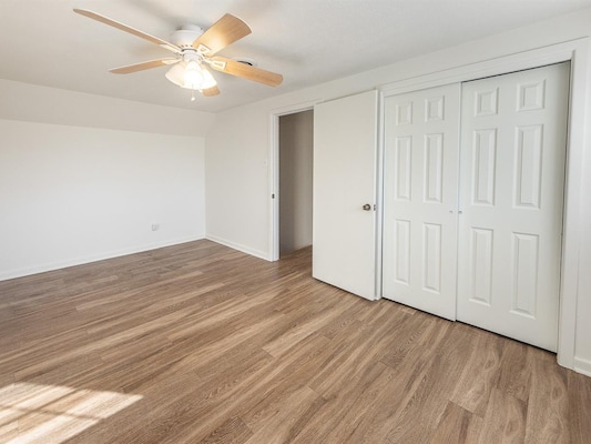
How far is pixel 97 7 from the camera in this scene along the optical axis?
178 cm

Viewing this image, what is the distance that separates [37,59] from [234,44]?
1735 mm

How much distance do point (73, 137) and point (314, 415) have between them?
14.6 ft

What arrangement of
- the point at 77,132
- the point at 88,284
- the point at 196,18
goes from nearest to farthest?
1. the point at 196,18
2. the point at 88,284
3. the point at 77,132

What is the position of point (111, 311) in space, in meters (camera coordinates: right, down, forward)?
(-1.70, 0.82, 2.77)

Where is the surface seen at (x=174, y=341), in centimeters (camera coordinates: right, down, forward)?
(-92, 91, 230)

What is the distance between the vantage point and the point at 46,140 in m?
3.79

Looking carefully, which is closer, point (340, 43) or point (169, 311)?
point (340, 43)

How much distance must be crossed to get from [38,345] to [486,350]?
10.7 feet

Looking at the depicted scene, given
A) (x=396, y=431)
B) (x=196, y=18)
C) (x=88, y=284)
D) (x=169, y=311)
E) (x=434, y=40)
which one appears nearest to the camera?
(x=396, y=431)

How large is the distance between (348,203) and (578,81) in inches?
72.7

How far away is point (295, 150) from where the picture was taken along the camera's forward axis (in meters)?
5.06

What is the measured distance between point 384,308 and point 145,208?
3.89m

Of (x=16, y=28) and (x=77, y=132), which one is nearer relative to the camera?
(x=16, y=28)

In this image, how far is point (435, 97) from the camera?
254 cm

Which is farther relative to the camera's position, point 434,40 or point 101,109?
point 101,109

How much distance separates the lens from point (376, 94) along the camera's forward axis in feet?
9.16

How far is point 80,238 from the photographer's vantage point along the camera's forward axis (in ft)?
13.7

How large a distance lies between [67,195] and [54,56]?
2.15m

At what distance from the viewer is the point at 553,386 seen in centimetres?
183

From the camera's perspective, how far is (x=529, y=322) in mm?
2239

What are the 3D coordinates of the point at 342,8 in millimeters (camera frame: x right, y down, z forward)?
(280, -1289, 1843)

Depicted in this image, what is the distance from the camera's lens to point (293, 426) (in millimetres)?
1536
